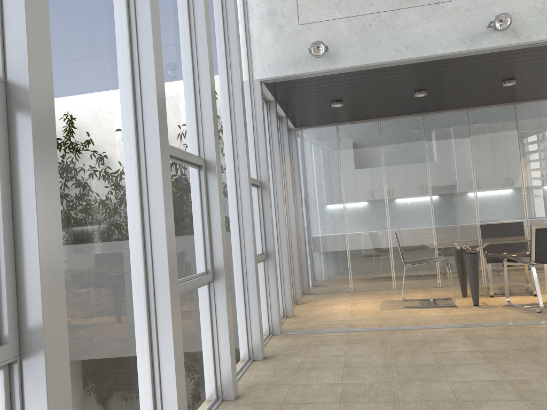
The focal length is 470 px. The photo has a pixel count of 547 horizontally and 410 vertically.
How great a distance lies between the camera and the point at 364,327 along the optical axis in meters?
4.94

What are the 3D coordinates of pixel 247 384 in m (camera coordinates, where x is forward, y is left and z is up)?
(3.42, 0.19, -1.30)

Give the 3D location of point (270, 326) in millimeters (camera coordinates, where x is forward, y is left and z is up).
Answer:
(4921, 31, -1268)

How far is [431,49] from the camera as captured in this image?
4730 millimetres

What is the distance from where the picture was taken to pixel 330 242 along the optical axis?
758 cm

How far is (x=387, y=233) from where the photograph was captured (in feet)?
24.5

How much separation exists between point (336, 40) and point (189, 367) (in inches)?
142

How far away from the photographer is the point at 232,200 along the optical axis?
3958 millimetres

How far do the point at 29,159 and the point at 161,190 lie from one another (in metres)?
0.91

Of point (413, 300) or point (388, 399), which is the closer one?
point (388, 399)

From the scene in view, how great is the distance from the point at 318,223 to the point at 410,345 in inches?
145

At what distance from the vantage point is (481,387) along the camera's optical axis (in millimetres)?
2995

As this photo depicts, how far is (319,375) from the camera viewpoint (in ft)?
11.4

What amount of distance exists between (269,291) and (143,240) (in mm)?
2827

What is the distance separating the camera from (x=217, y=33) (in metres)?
3.94

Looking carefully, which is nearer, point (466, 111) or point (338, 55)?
point (338, 55)

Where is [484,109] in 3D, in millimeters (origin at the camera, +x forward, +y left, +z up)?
(7235, -3227, 1456)

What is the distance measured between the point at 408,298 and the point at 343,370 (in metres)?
3.20

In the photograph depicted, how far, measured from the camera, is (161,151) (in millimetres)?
2295

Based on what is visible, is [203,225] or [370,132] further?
[370,132]

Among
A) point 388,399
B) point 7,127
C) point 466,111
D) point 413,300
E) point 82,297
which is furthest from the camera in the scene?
point 466,111

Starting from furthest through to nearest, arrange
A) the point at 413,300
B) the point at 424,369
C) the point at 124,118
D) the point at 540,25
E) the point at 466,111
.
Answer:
1. the point at 466,111
2. the point at 413,300
3. the point at 540,25
4. the point at 424,369
5. the point at 124,118

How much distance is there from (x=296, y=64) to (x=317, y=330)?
2.79 metres
